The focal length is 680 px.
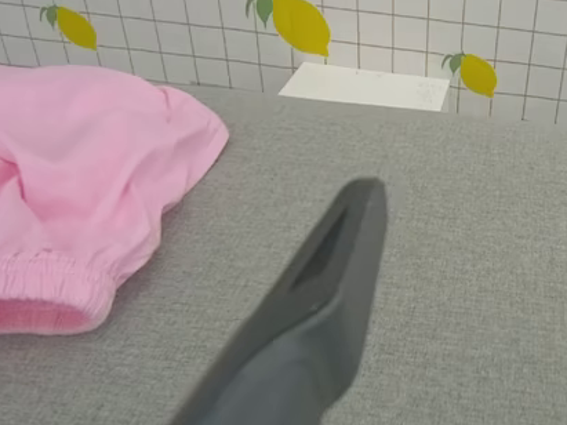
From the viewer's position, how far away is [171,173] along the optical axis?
0.367 m

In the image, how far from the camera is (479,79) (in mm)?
913

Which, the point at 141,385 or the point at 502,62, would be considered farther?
the point at 502,62

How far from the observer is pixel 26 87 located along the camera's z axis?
17.20 inches

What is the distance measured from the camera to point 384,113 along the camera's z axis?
0.444 metres

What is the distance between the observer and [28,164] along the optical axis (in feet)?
1.111

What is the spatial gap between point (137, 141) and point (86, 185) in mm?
37

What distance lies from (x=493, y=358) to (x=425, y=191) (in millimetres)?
120

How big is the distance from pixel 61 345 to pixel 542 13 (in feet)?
2.411

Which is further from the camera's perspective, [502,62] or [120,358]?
[502,62]

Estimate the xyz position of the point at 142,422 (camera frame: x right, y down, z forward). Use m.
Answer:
(-0.047, 0.074, 0.270)

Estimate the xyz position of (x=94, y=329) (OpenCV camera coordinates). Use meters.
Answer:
(-0.072, 0.046, 0.310)

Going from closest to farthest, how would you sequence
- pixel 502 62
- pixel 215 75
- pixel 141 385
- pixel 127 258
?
pixel 141 385, pixel 127 258, pixel 502 62, pixel 215 75

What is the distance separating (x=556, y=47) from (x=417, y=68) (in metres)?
0.202

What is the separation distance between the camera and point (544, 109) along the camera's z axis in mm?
894

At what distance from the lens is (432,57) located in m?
0.918

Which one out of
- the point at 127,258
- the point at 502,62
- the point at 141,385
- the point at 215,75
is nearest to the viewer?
the point at 141,385

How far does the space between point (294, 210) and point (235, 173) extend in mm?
52

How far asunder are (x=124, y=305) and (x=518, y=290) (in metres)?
0.169

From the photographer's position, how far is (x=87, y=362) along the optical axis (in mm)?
296

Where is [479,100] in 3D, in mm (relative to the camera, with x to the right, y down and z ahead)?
(275, -163, 926)

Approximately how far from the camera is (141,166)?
13.67 inches
